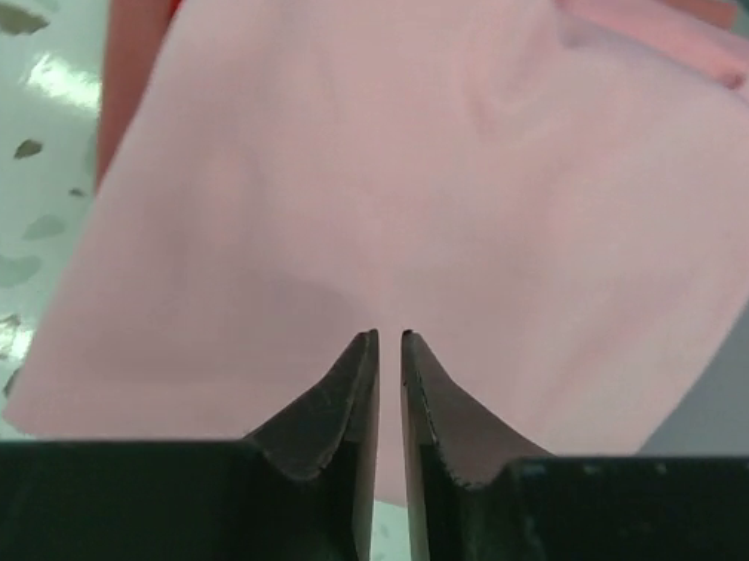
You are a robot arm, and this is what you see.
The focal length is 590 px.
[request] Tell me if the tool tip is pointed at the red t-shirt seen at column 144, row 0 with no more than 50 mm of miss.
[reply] No
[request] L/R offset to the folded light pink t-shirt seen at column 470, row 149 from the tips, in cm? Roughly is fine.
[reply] Right: 3 cm
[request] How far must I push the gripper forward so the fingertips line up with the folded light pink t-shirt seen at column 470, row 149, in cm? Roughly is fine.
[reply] 9 cm
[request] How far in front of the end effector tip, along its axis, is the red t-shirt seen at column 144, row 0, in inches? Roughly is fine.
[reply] 5 in
